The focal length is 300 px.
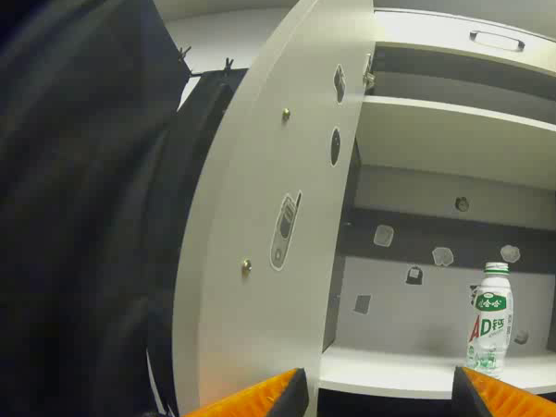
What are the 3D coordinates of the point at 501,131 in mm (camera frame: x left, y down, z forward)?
(-349, -156, 366)

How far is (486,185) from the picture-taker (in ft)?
1.814

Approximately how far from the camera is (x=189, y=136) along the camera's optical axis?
37.71 inches

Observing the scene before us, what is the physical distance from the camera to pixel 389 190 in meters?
0.624

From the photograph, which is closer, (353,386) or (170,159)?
(353,386)

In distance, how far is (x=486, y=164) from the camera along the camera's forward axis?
1.595ft

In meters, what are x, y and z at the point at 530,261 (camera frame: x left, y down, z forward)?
(-0.559, 0.133, 0.476)

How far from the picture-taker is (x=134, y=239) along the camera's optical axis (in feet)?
2.483

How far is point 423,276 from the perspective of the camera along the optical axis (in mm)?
560

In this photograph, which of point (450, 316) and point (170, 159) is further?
point (170, 159)

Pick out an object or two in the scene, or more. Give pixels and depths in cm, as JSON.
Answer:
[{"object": "open white two-door cabinet", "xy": [482, 143], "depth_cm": 42.1}]

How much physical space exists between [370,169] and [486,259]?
355 mm

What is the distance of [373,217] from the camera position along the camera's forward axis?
61.7 cm

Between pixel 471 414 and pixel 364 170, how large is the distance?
621 millimetres

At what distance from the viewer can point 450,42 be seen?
1.367 feet

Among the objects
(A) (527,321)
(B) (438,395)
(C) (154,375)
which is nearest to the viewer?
(B) (438,395)

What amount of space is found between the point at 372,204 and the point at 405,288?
0.734 feet

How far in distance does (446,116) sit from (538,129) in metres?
0.161
